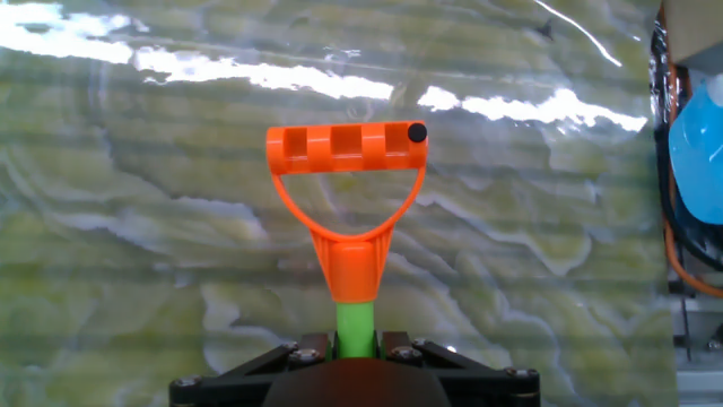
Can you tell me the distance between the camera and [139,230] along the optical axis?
31.5 cm

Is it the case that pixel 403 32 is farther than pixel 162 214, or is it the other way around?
pixel 403 32

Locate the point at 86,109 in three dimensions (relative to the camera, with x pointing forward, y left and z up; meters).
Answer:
(0.324, 0.176, 0.057)

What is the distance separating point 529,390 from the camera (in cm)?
12.1

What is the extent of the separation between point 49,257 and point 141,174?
0.07 meters

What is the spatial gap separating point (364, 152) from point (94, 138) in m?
0.24

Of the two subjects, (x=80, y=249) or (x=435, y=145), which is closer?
(x=80, y=249)

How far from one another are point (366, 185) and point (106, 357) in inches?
7.45

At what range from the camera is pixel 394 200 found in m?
0.35

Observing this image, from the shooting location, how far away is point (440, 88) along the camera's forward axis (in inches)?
15.06

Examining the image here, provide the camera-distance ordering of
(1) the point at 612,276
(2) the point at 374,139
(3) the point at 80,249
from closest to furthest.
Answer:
(2) the point at 374,139 → (3) the point at 80,249 → (1) the point at 612,276

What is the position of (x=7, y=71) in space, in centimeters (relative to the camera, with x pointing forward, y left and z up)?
(31.8, 22.3, 7.9)

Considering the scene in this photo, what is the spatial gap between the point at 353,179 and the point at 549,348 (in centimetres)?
18.0

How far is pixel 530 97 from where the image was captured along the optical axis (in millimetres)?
398

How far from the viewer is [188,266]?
31.6 cm

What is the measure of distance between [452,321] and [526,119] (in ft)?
0.54

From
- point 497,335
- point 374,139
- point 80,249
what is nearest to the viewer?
point 374,139

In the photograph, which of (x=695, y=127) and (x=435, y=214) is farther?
(x=695, y=127)

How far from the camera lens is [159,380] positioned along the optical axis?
0.30 metres

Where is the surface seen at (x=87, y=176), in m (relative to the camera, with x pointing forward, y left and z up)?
(0.315, 0.170, 0.013)

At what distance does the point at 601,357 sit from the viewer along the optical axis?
1.190 feet

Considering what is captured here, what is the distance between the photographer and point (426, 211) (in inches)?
14.11

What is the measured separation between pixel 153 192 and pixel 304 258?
103mm
